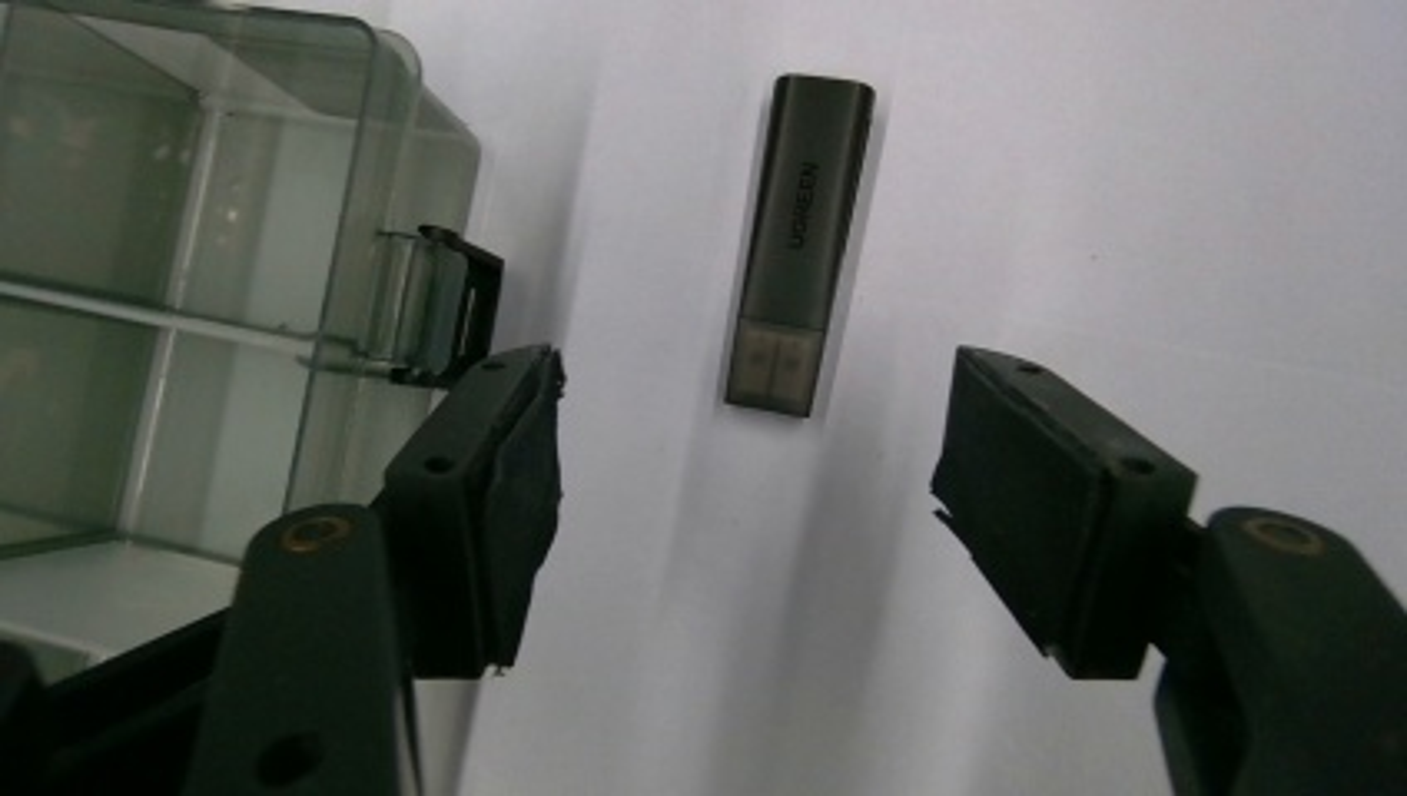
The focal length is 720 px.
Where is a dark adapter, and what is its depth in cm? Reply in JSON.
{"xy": [817, 127], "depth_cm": 12.8}
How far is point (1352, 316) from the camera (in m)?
0.124
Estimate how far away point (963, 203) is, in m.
0.133
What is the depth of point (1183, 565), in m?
0.069
